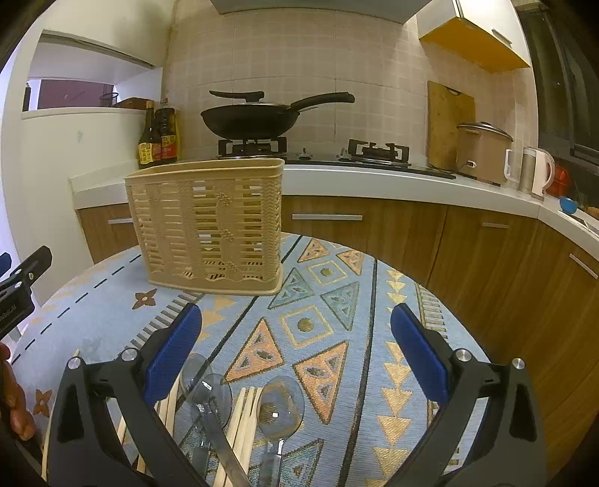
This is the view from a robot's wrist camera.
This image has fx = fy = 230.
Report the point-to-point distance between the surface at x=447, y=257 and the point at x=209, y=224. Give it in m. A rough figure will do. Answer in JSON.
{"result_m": 0.59}
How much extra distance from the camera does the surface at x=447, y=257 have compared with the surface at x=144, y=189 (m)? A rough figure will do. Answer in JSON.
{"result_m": 0.32}
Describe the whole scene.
A table with a blue patterned cloth stands in a kitchen, holding a beige plastic basket, some spoons and light-coloured sticks that look like chopsticks. Behind it, a curved counter with wooden cabinet fronts holds a gas stove with a dark wok, bottles, a cutting board, a cooker and a kettle. Dark gripper jaws with blue pads reach in from the bottom of the view.
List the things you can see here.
A beige basket, spoons, chopstick-like sticks, a patterned tablecloth, a lidded wok, a gas stove, bottles, a cutting board, a cooker, a kettle, cabinets and gripper jaws.
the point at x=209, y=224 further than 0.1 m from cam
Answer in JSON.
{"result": true}
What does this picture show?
It shows a gripper's view of a kitchen, with utensils and a plastic basket on a cloth-covered table in front of a stove and counter.
